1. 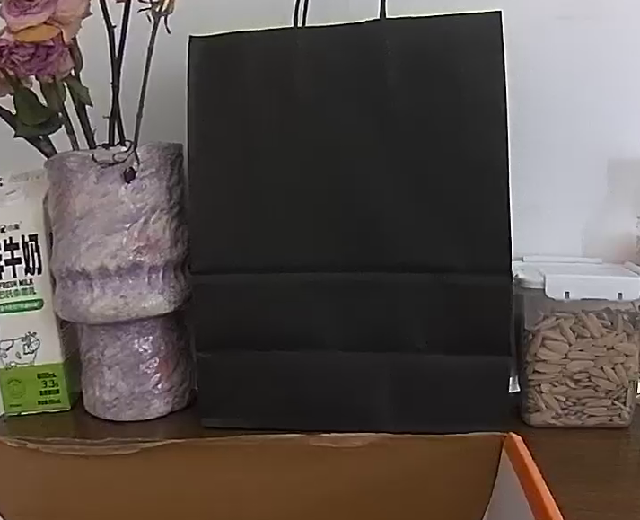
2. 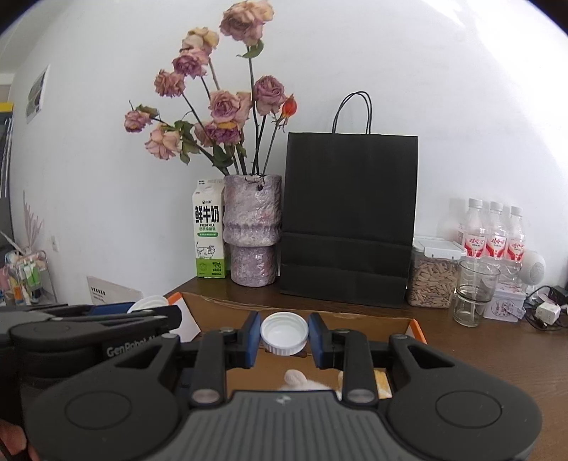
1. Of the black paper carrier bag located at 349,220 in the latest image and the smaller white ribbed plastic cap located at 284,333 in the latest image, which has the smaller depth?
the smaller white ribbed plastic cap
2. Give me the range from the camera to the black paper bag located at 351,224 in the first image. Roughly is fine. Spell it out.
fifty-two centimetres
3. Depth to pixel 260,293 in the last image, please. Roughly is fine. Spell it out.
fifty-six centimetres
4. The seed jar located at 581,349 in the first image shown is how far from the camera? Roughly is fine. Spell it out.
forty-nine centimetres
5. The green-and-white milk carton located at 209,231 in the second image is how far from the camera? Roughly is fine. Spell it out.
fifty-nine centimetres
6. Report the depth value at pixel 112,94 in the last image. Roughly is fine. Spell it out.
seventy centimetres
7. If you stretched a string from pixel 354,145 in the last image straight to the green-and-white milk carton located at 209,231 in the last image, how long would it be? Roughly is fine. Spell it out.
thirty-seven centimetres
